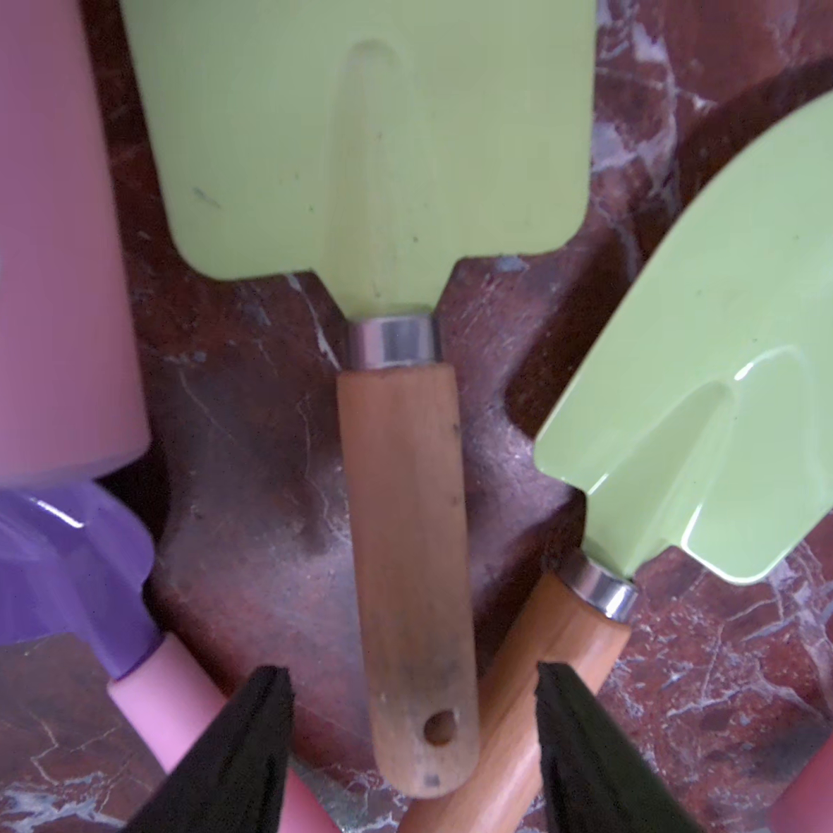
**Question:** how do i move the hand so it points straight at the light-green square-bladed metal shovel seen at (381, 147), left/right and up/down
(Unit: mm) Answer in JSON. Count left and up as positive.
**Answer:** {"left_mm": 5, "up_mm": 91}

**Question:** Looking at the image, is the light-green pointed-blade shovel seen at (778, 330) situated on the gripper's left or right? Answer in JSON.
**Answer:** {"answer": "right"}

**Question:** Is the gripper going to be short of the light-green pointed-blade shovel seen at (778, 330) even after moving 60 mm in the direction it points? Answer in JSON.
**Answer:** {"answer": false}

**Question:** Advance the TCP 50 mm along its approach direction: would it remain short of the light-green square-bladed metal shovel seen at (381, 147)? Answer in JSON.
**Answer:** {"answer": false}

